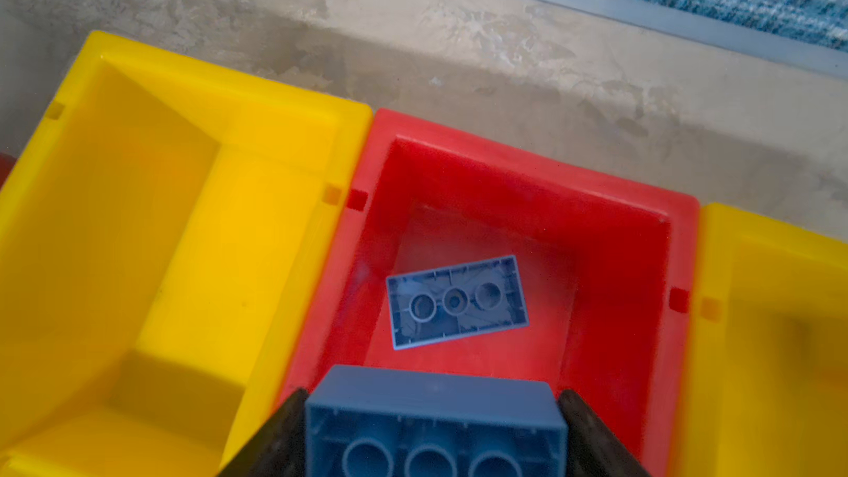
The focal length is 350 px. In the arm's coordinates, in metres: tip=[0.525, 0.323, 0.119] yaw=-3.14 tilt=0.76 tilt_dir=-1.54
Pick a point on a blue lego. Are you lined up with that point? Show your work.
Blue lego: at (393, 452)
Going straight down, the gripper lands at: (430, 419)
Gap right in the image ~ -0.008 m
Gap up in the image ~ -0.004 m
Image right, in the arm's axes = (cos(yaw), sin(yaw)) = (cos(-3.14), sin(-3.14)) = (-1.000, -0.002)
Image up, in the arm's axes = (-sin(yaw), cos(yaw)) = (0.002, -1.000)
Move = gap right * image right + gap up * image up = -0.008 * (-1.000, -0.002) + (-0.004) * (0.002, -1.000) = (0.008, 0.004) m
Goal = tip + move = (0.525, 0.323) + (0.008, 0.004) = (0.533, 0.327) m
Distance to move = sqrt(0.008**2 + 0.004**2) = 0.009 m
Lined up (within 0.02 m)? 0.009 < 0.02, so yes
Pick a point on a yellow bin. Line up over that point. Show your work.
Yellow bin: at (127, 295)
Going straight down, the gripper lands at: (430, 419)
Gap right in the image ~ -0.153 m
Gap up in the image ~ 0.037 m
Image right, in the arm's axes = (cos(yaw), sin(yaw)) = (cos(-3.14), sin(-3.14)) = (-1.000, -0.002)
Image up, in the arm's axes = (-sin(yaw), cos(yaw)) = (0.002, -1.000)
Move = gap right * image right + gap up * image up = -0.153 * (-1.000, -0.002) + 0.037 * (0.002, -1.000) = (0.153, -0.037) m
Goal = tip + move = (0.525, 0.323) + (0.153, -0.037) = (0.678, 0.286) m
Distance to move = sqrt(0.153**2 + (-0.037)**2) = 0.157 m
Lined up to begin with (within 0.02 m)? 0.157 >= 0.02, so no
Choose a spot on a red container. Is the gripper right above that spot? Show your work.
Red container: at (452, 197)
Going straight down, the gripper lands at: (430, 419)
Gap right in the image ~ 0.009 m
Gap up in the image ~ 0.079 m
Image right, in the arm's axes = (cos(yaw), sin(yaw)) = (cos(-3.14), sin(-3.14)) = (-1.000, -0.002)
Image up, in the arm's axes = (-sin(yaw), cos(yaw)) = (0.002, -1.000)
Move = gap right * image right + gap up * image up = 0.009 * (-1.000, -0.002) + 0.079 * (0.002, -1.000) = (-0.009, -0.079) m
Goal = tip + move = (0.525, 0.323) + (-0.009, -0.079) = (0.516, 0.244) m
Distance to move = sqrt((-0.009)**2 + (-0.079)**2) = 0.080 m
Lined up (within 0.02 m)? 0.080 >= 0.02, so no
